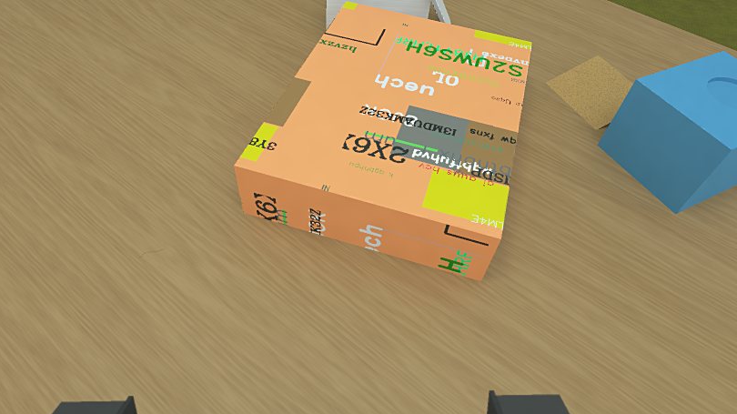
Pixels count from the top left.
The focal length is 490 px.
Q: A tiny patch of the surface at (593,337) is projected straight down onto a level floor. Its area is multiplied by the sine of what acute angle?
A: about 90°
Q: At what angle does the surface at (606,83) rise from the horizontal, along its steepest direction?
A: about 19°
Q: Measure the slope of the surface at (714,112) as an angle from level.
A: about 0°
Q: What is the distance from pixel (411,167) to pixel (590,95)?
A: about 0.216 metres
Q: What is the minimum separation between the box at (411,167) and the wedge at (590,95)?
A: about 0.031 metres
